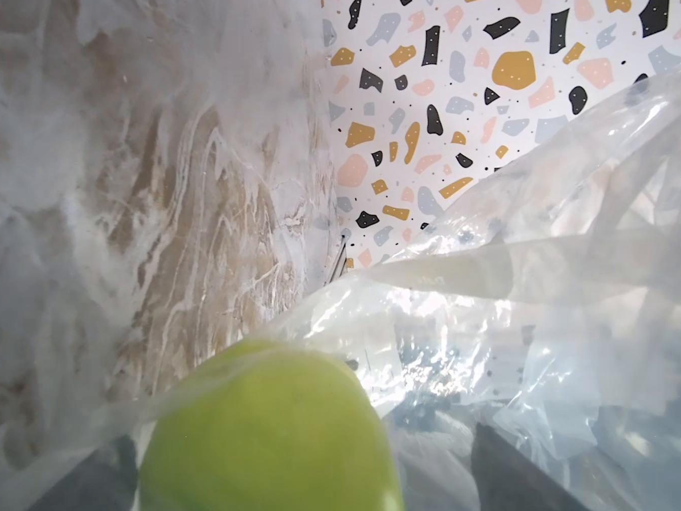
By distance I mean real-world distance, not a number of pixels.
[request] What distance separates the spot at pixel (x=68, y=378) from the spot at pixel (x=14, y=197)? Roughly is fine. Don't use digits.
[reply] Six centimetres.
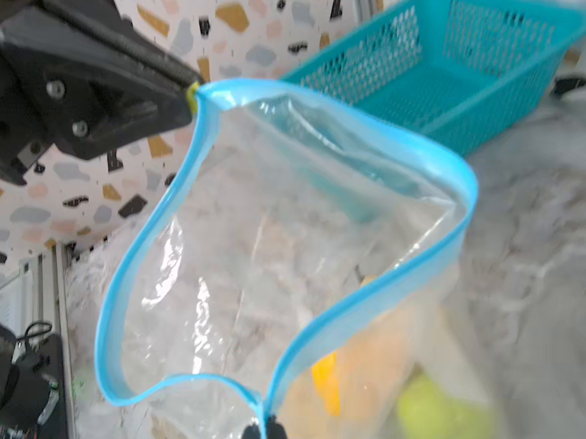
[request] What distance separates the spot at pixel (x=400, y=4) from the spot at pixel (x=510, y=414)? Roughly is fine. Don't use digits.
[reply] Fifty-three centimetres.
